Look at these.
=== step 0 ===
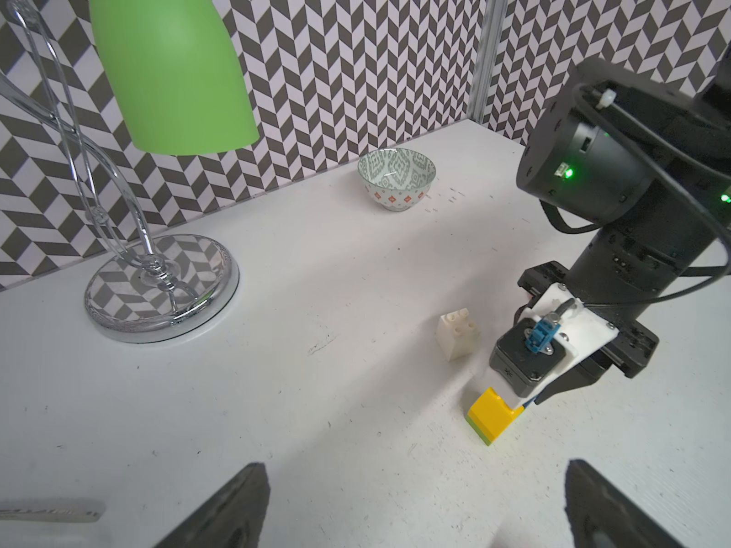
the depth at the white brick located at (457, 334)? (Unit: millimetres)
288 millimeters

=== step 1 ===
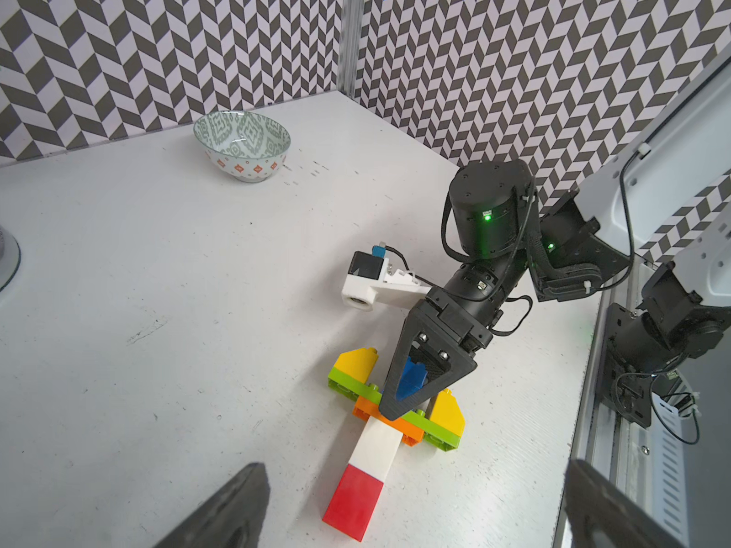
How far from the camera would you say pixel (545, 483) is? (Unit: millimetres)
275 millimeters

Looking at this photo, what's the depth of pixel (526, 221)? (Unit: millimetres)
246 millimeters

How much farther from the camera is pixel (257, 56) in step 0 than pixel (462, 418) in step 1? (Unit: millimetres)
150 millimeters

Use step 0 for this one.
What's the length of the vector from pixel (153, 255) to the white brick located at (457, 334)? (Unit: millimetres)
320 millimeters

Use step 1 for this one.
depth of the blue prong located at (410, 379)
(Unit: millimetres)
239 millimeters

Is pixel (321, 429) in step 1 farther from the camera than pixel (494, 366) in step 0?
yes

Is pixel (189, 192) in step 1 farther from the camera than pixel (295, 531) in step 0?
yes

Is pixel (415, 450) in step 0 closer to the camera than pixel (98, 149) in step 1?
yes

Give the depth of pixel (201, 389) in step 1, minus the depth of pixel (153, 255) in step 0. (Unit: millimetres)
-65 millimeters

